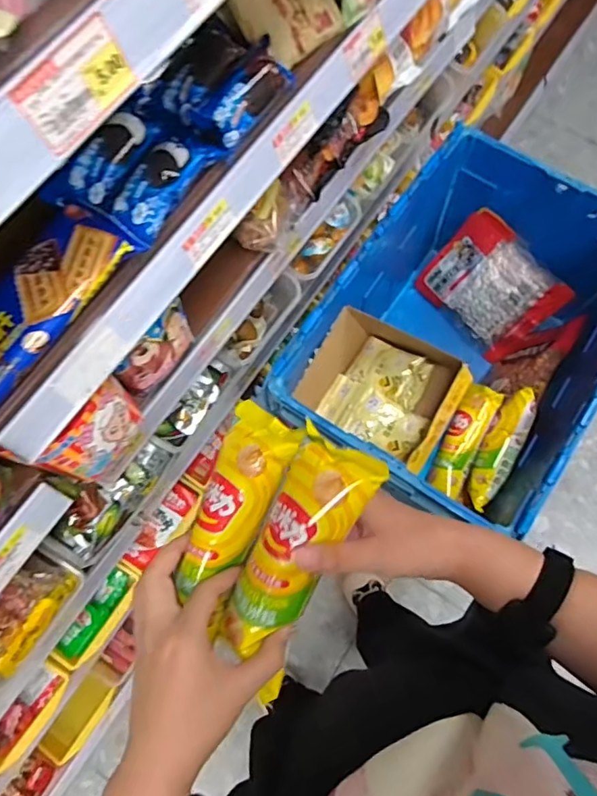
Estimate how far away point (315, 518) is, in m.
0.374
